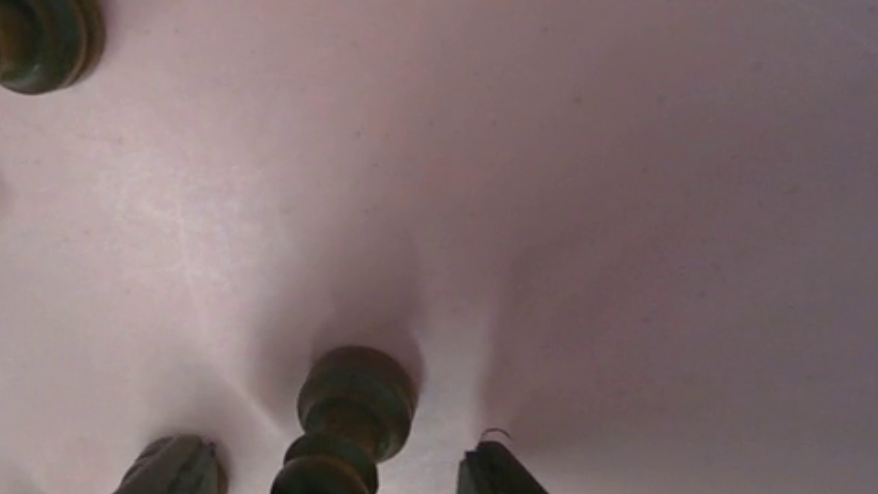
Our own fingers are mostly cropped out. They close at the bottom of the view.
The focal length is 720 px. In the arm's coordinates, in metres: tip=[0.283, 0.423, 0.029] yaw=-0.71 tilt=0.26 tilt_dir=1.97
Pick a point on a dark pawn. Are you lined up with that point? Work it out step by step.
Dark pawn: at (28, 37)
Where the gripper would land: (343, 477)
Gap right in the picture: about -0.037 m
Gap up in the picture: about 0.057 m
Picture right, in the arm's axes = (cos(yaw), sin(yaw)) = (cos(-0.71), sin(-0.71)) = (0.758, -0.652)
Picture up, in the arm's axes = (-sin(yaw), cos(yaw)) = (0.652, 0.758)
Move = gap right * picture right + gap up * picture up = -0.037 * (0.758, -0.652) + 0.057 * (0.652, 0.758) = (0.009, 0.067) m
New position = tip + move = (0.283, 0.423) + (0.009, 0.067) = (0.292, 0.490) m
Distance to move = sqrt(0.009^2 + 0.067^2) = 0.068 m
Lined up (within 0.02 m)? 0.068 >= 0.02, so no
